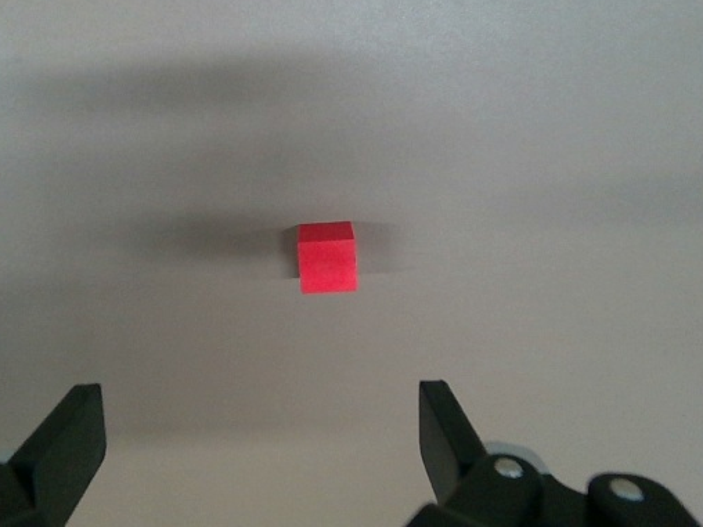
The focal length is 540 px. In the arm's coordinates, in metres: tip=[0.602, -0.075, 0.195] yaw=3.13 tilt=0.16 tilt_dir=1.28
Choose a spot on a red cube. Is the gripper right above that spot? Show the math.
Red cube: at (327, 244)
Where the gripper would land: (291, 206)
Gap right in the picture ≈ 0.022 m
Gap up in the picture ≈ -0.015 m
Picture right, in the arm's axes = (cos(yaw), sin(yaw)) = (cos(3.13), sin(3.13)) = (-1.000, 0.012)
Picture up, in the arm's axes = (-sin(yaw), cos(yaw)) = (-0.012, -1.000)
Move = gap right × picture right + gap up × picture up = 0.022 × (-1.000, 0.012) + (-0.015) × (-0.012, -1.000) = (-0.022, 0.015) m
New position = tip + move = (0.602, -0.075) + (-0.022, 0.015) = (0.580, -0.060) m
Distance to move = √((-0.022)² + 0.015²) = 0.027 m
Lined up (within 0.02 m)? 0.027 ≥ 0.02, so no
